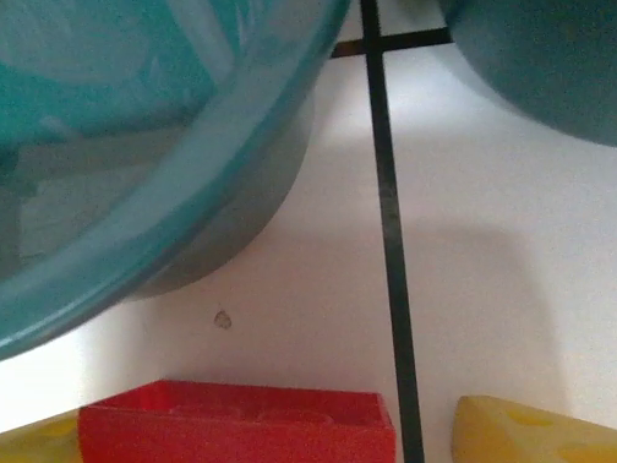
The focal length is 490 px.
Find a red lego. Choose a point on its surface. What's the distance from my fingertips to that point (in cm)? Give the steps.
Where the fingertips would meet: pixel (289, 426), depth ≈ 9.3 cm
Red lego: pixel (201, 459), depth ≈ 7.0 cm
Ahead = object depth - fingertip depth = 7.0 - 9.3 = -2.3 cm
Right of the fingertips ≈ -1.3 cm
Down from the fingertips ≈ -0.4 cm
Total distance = √(ahead² + right² + down²) = √((-2.3)² + (-1.3)² + (-0.4)²) = 2.7 cm
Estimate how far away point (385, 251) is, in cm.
10.1
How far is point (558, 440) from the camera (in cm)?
7.0
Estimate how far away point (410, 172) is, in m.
0.102
